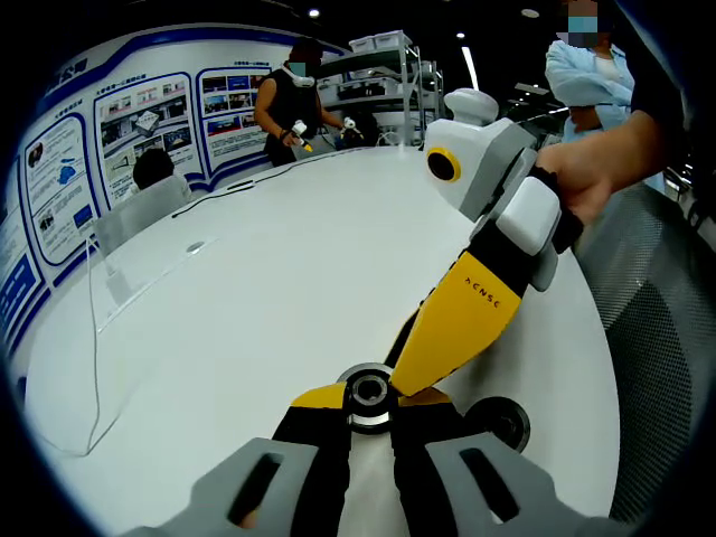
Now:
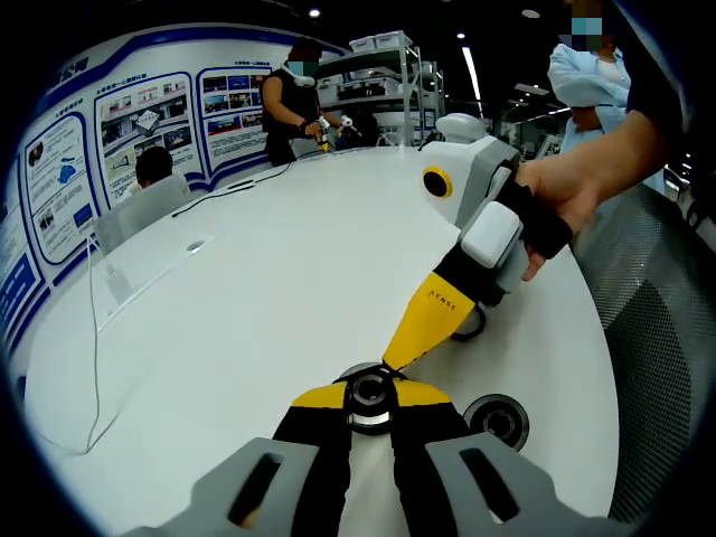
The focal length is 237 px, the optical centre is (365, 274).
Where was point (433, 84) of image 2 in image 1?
[433, 84]
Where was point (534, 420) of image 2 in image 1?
[534, 421]
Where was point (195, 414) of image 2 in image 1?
[195, 416]
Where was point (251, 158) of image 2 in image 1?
[251, 158]
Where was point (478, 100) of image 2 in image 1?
hidden
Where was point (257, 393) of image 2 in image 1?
[257, 394]
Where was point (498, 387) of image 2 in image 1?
[499, 389]
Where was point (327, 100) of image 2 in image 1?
[327, 100]
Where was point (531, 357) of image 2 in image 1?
[533, 358]
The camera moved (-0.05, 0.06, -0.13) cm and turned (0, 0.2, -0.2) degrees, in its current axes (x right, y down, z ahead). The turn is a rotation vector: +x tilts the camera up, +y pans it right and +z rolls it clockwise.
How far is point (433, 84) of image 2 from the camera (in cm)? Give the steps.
Match in image 1: (433, 84)
Lens distortion: too large to triangulate
Estimated depth ≈ 253.8 cm
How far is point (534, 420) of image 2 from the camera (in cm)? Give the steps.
Match in image 1: (534, 421)
Lens distortion: too large to triangulate
Estimated depth ≈ 10.0 cm
